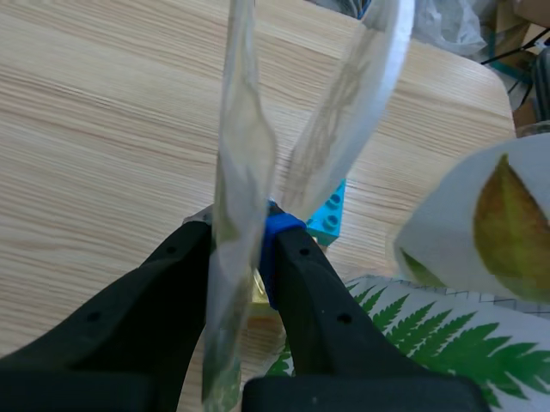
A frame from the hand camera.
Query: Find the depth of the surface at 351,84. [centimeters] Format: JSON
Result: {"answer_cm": 15.3}
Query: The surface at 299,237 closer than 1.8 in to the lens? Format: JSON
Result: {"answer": false}
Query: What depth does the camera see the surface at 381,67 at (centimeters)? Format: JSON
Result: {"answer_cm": 11.4}
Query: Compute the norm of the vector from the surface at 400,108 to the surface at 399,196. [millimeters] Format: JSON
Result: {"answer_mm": 99}
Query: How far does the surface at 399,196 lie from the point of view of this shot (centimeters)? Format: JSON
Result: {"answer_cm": 27.1}
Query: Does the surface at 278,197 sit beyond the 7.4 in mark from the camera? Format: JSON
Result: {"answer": true}
